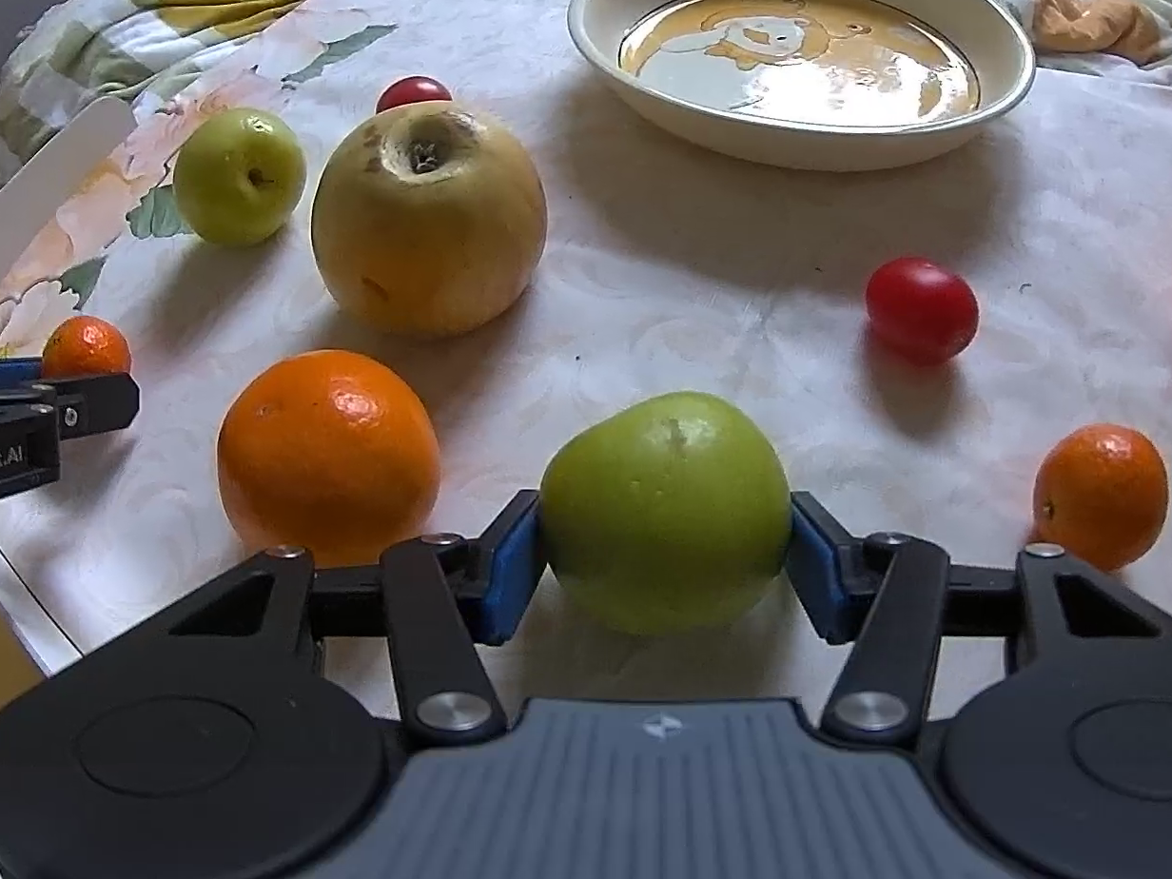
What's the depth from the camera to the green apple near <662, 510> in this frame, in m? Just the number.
0.111
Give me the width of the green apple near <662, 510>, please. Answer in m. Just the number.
0.043
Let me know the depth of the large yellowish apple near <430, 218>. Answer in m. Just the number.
0.170
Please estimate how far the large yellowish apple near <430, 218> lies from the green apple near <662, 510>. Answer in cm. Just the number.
10.0
